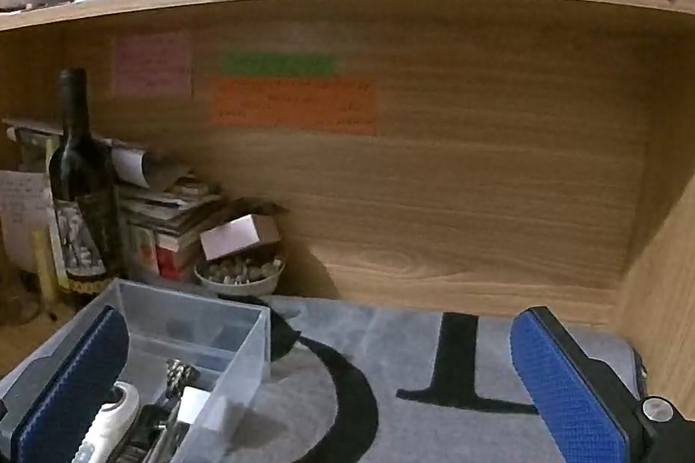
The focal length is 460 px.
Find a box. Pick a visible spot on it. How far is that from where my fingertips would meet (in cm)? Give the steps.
Where the fingertips would meet: pixel (321, 312), depth ≈ 12.9 cm
Box: pixel (244, 232), depth ≈ 51.9 cm
Forward = object depth − fingertip depth = 51.9 − 12.9 = 39.0 cm
Right of the fingertips ≈ -8.5 cm
Down from the fingertips ≈ 1.7 cm
Total distance = √(forward² + right² + down²) = √(39.0² + (-8.5)² + 1.7²) = 40.0 cm
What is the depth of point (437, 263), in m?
0.533
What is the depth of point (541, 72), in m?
0.439
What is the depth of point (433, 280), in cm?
53.9
